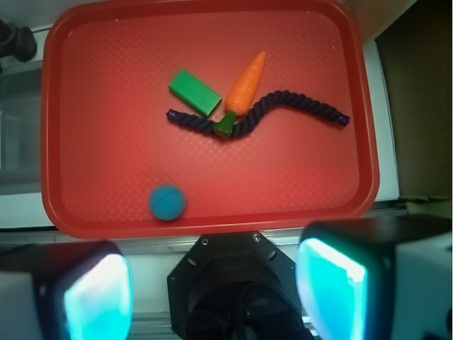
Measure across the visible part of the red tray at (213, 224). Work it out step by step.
Actual span: about 41.7 cm
Opposite edges: (41, 122), (370, 107)
Span in pixels = sqrt((370 - 41)^2 + (122 - 107)^2) = 329 px
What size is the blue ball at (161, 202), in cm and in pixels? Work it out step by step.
Actual span: about 4.0 cm
Opposite edges: (149, 202), (185, 202)
Span in pixels = 185 - 149 = 36 px
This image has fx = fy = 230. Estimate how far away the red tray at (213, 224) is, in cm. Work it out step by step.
Depth = focal length * actual span / span in pixels = 230 * 41.7 / 329 = 29.2 cm
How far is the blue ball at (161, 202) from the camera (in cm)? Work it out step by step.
Depth = focal length * actual span / span in pixels = 230 * 4.0 / 36 = 25.6 cm
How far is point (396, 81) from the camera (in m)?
0.289
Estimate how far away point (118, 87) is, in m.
0.292
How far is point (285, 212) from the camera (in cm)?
29.2
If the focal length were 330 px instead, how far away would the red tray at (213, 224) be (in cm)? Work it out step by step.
Depth = focal length * actual span / span in pixels = 330 * 41.7 / 329 = 41.8 cm
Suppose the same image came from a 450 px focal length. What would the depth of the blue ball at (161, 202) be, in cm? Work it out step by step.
Depth = focal length * actual span / span in pixels = 450 * 4.0 / 36 = 50.0 cm
